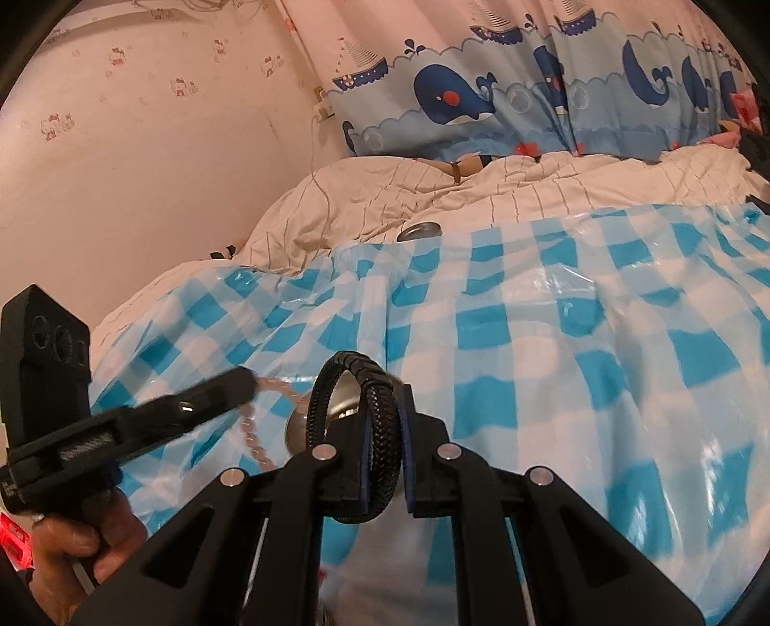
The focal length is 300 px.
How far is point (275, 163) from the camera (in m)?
1.04
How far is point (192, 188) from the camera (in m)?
0.73
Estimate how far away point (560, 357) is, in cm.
22.3
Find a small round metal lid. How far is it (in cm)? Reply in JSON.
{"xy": [426, 229], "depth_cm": 62.5}
